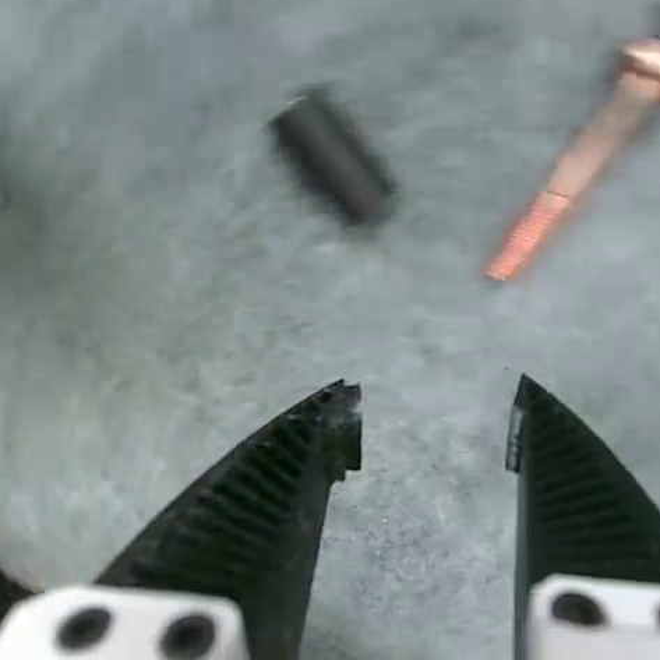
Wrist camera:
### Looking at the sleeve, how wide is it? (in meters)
Best guess: 0.021 m.

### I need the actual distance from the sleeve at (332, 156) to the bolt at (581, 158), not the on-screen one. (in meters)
Approximately 0.068 m.

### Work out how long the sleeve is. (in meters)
About 0.039 m, I think.

